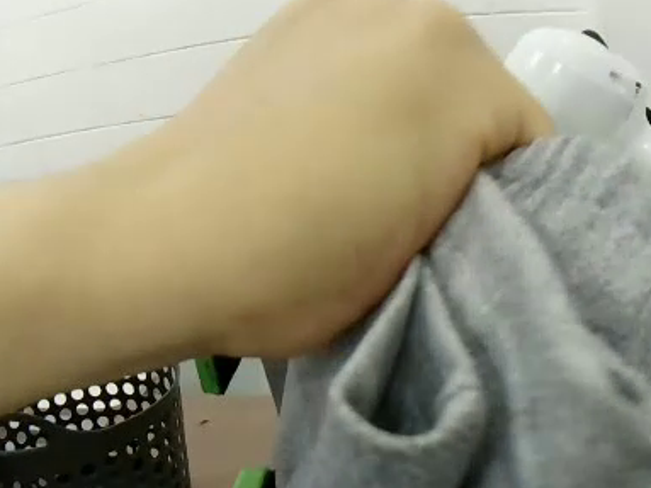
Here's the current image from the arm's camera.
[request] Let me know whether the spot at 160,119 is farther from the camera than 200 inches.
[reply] No.
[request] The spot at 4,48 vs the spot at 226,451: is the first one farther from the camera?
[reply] Yes.
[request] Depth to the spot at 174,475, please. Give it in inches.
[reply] I'd estimate 21.5 inches.
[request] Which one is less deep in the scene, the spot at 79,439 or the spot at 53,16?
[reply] I'd say the spot at 79,439.
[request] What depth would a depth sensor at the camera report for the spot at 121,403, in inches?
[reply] Estimated at 26.6 inches.
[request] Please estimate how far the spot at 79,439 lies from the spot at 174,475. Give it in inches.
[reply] Best guess: 5.3 inches.
